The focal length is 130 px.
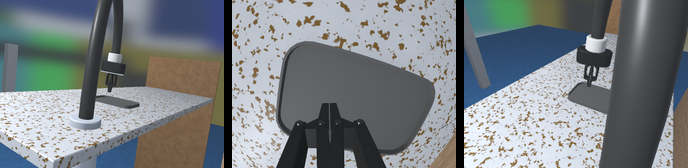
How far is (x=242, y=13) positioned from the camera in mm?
119

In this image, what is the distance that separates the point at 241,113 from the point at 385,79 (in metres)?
0.229

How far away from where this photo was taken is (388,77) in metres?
0.157

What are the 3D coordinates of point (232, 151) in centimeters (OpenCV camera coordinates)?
(-25.4, 16.2, 18.5)

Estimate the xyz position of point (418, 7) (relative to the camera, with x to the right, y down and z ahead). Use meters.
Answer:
(0.108, -0.105, 0.137)

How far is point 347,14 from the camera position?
0.445 feet

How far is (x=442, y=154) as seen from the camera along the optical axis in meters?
0.386

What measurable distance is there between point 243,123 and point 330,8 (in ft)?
0.739

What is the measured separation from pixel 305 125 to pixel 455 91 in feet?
0.848

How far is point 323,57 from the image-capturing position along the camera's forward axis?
0.475 ft

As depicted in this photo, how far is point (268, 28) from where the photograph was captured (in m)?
0.131

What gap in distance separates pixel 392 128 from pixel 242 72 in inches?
9.38

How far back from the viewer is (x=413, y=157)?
213mm

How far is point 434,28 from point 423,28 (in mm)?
22

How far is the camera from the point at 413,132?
0.181 meters

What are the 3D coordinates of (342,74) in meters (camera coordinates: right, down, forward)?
(-0.002, -0.011, 0.152)

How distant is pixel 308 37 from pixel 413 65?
143 millimetres

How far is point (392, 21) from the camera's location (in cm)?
14.1
